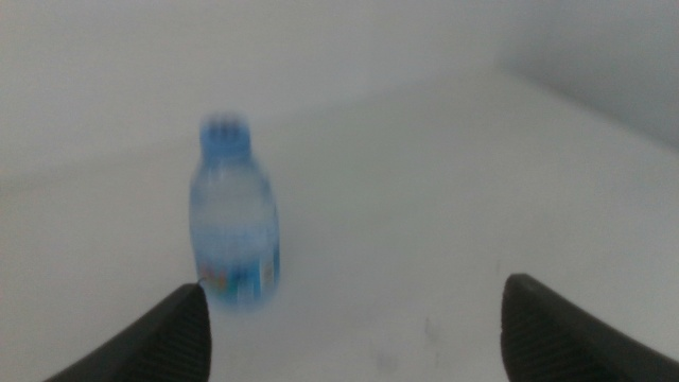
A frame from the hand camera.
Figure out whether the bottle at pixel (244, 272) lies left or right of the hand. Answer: left
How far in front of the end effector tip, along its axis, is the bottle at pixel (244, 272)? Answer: 20.9 centimetres
